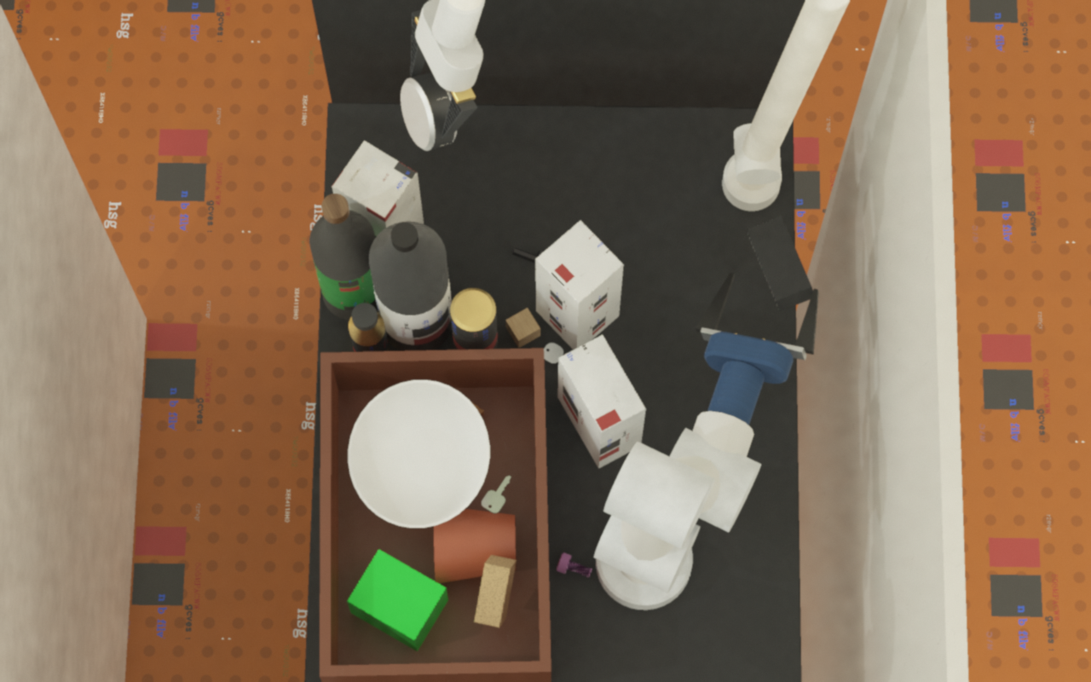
The estimated width of the cup is 0.09 m.
The depth of the cup is 3.10 m.
The depth of the box at pixel (495, 591) is 3.07 m.
